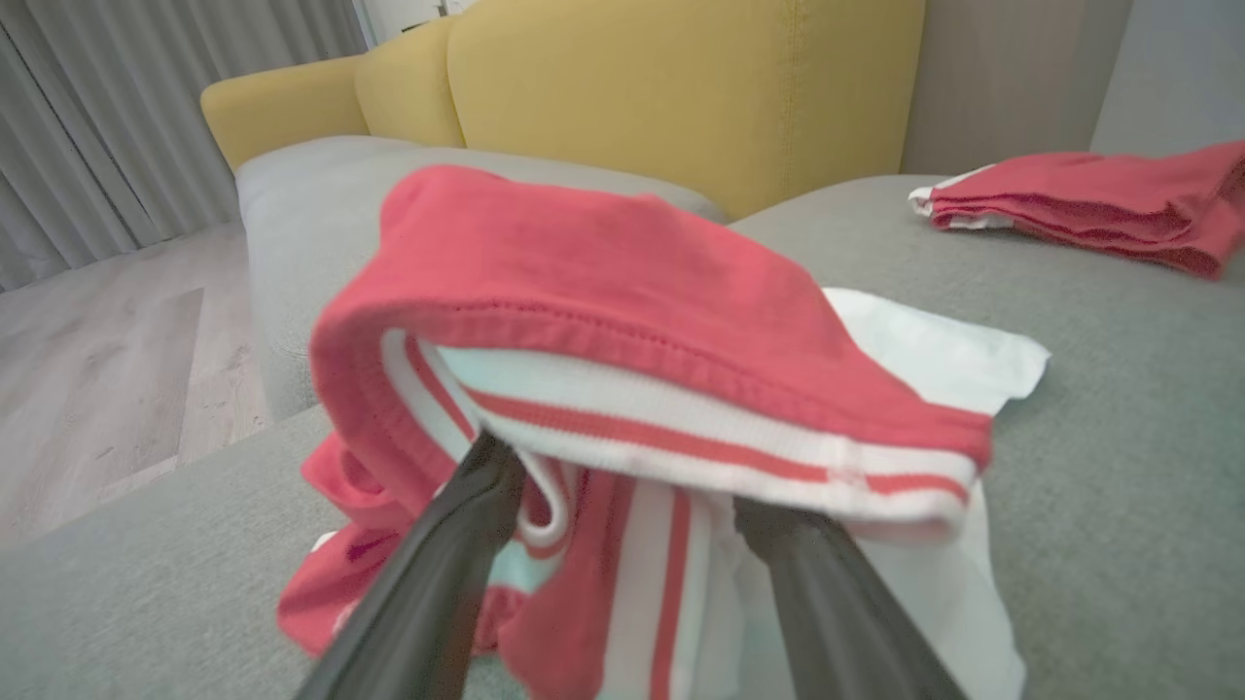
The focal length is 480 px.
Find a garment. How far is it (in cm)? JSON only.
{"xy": [564, 317], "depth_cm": 6.8}
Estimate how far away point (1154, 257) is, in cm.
25.5
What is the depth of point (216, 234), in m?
2.380
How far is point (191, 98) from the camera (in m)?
2.382
